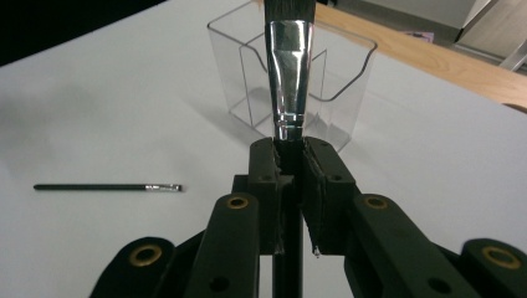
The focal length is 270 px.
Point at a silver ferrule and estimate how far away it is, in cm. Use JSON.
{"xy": [287, 34], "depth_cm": 8.9}
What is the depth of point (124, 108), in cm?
32.3
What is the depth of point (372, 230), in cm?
6.0
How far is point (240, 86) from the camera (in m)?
0.245
